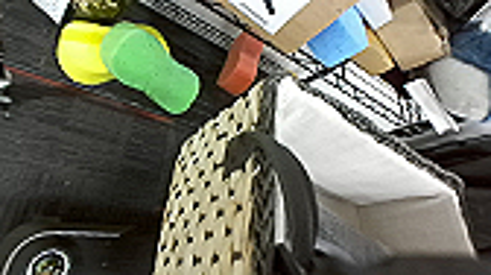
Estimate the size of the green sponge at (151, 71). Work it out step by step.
True size ≈ 22.8 cm
Opposite edges: (109, 33), (189, 106)
Size in pixels = √((189 − 109)² + (106 − 33)²) = 108 px
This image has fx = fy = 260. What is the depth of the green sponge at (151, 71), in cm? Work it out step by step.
Distance = focal length × true size / size in pixels = 260 × 22.8 / 108 = 54.9 cm
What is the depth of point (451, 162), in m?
1.394
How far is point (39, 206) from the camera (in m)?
0.574
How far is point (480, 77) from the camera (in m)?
0.481
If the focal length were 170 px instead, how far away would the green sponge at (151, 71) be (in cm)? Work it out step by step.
Distance = focal length × true size / size in pixels = 170 × 22.8 / 108 = 35.9 cm
